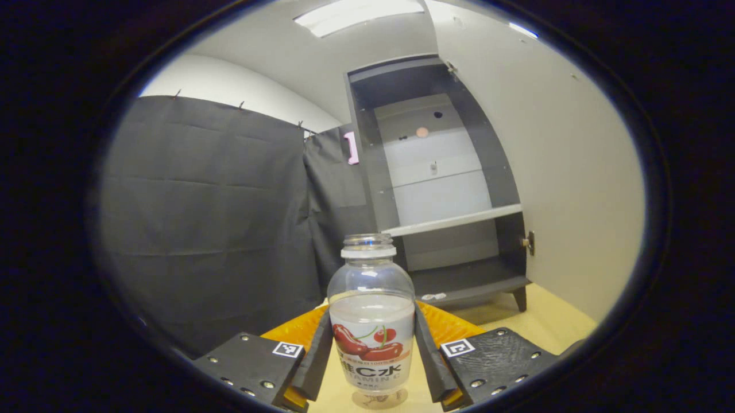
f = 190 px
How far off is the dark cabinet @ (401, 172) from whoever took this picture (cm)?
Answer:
It's roughly 72.2 cm from the lens.
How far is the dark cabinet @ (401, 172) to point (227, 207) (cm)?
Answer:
Estimated: 87.4 cm.
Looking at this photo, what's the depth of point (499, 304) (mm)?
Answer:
Roughly 403 mm.
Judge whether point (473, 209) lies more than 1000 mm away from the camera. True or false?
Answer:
False
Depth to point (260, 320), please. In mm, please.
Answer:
It's about 657 mm away.
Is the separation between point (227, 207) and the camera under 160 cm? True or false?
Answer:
True
